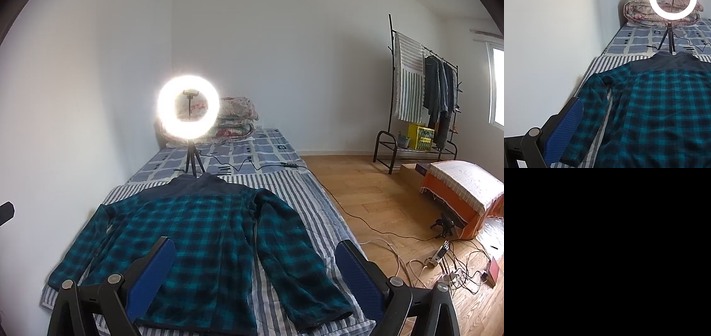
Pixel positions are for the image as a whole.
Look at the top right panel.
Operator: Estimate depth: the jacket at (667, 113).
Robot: approximately 0.558 meters
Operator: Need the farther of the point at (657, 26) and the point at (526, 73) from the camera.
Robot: the point at (657, 26)
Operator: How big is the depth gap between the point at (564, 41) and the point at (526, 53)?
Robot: approximately 0.193 meters
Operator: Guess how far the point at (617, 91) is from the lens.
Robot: approximately 0.697 meters
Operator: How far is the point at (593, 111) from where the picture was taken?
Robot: approximately 0.624 meters
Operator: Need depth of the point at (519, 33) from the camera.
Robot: approximately 0.388 meters
